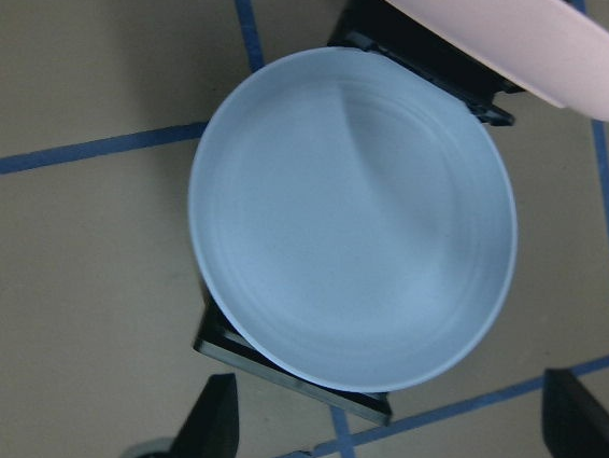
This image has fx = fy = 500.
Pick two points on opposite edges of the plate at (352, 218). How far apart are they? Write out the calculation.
Actual size ≈ 19.9 cm
Opposite edges: (203, 136), (499, 309)
Size in pixels = √((499 - 203)² + (309 - 136)²) = 343 px
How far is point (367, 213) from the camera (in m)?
0.327
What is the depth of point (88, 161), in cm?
31.1
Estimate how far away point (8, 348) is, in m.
0.311
